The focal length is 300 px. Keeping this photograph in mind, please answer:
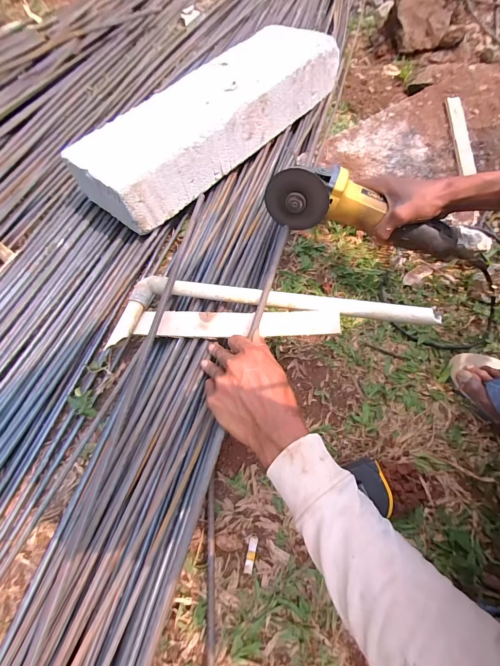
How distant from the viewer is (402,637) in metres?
0.191

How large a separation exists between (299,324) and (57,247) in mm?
500

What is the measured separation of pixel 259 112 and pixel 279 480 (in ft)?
2.138

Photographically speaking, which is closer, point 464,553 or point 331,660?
point 331,660

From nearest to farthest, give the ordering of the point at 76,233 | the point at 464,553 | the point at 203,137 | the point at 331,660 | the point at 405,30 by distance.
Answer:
the point at 331,660 → the point at 464,553 → the point at 203,137 → the point at 76,233 → the point at 405,30

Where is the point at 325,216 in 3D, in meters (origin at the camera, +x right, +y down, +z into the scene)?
(0.115, -0.177, 0.454)

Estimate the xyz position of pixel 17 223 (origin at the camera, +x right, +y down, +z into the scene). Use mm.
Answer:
(-495, -233, 637)

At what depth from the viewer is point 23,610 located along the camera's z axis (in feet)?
0.995

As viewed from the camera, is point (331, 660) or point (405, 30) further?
point (405, 30)

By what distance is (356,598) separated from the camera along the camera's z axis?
212 mm

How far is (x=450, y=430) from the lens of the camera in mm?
455

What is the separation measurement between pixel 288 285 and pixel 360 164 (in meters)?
0.313

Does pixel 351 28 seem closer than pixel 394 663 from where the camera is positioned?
No

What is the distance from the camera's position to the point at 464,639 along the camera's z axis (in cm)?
18.7

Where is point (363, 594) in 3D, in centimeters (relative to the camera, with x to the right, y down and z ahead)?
(8.0, 18.4, 21.1)

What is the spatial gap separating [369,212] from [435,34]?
0.918 metres

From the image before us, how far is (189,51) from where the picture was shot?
38.00 inches

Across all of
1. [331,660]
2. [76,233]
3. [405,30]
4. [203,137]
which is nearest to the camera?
[331,660]

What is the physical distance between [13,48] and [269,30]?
0.798 metres

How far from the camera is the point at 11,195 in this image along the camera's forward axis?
67.6 centimetres

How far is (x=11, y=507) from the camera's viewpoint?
1.261 ft

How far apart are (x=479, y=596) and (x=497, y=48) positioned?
4.287 feet

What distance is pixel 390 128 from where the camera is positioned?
2.255 ft
